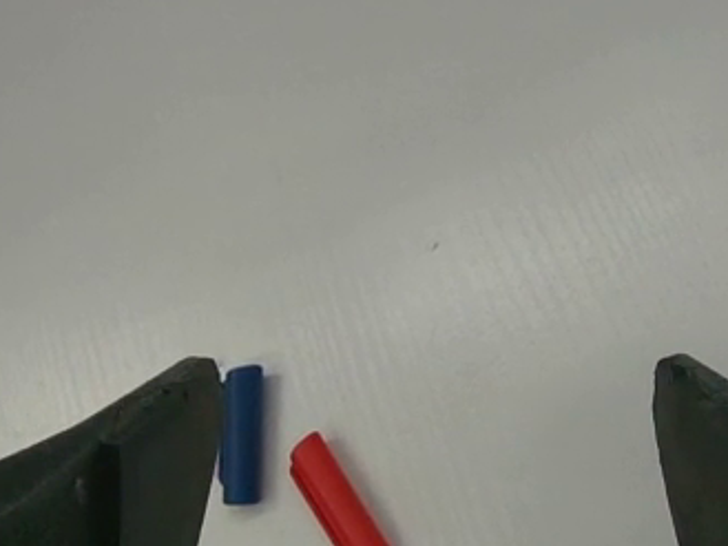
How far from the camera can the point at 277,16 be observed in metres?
0.323

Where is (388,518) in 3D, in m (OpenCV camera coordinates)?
(0.007, 0.072, 0.255)

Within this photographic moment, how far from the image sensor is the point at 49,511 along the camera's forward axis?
8.9cm

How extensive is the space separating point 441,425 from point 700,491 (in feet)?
0.470

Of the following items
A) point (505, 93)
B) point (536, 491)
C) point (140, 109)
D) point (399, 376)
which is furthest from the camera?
point (140, 109)

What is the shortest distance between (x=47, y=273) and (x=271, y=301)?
0.083 m

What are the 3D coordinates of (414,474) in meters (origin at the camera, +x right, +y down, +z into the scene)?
(0.015, 0.060, 0.257)

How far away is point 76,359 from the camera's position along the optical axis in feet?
0.973

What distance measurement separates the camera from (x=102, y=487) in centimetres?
10.2

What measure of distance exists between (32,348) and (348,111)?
0.134 meters

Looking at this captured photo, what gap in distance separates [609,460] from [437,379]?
0.057m

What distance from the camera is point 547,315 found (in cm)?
26.3

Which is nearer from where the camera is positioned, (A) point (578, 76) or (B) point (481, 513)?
(B) point (481, 513)

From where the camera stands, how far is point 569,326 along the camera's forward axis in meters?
0.260

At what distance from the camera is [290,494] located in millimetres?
264

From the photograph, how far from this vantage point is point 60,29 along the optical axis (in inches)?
13.55

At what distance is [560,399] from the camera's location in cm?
25.4

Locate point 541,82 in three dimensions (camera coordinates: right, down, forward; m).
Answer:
(0.060, -0.064, 0.289)

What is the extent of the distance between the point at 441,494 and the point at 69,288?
146mm

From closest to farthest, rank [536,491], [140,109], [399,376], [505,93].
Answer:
[536,491] < [399,376] < [505,93] < [140,109]

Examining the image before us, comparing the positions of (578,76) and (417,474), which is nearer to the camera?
(417,474)

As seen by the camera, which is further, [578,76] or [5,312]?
[5,312]
